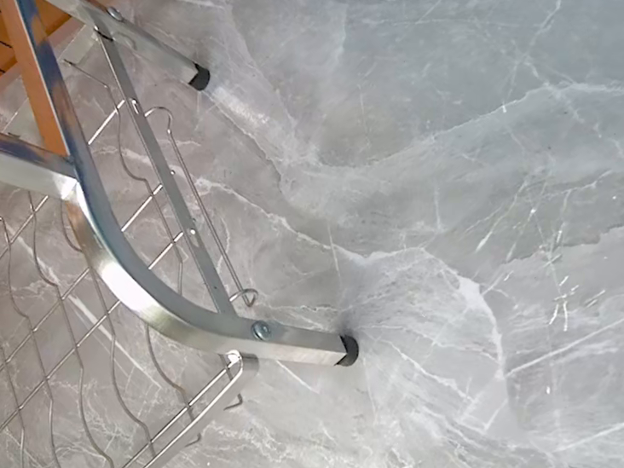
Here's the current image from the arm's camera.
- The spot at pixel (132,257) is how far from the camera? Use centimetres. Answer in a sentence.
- The distance between the lens and the spot at pixel (132,257) is 23.1 centimetres.
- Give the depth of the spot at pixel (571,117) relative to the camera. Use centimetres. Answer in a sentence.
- Measured from the camera, the spot at pixel (571,117) is 28.0 centimetres away.
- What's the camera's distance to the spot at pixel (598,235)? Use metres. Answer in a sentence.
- The z-distance from the camera to the spot at pixel (598,235) is 0.262 metres.
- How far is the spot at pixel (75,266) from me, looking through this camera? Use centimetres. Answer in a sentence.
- Measured from the camera, the spot at pixel (75,266) is 48.7 centimetres away.
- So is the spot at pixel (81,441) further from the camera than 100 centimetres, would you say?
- no
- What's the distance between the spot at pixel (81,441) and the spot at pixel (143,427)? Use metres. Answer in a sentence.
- Measured point to point, the spot at pixel (81,441) and the spot at pixel (143,427) are 0.069 metres apart.
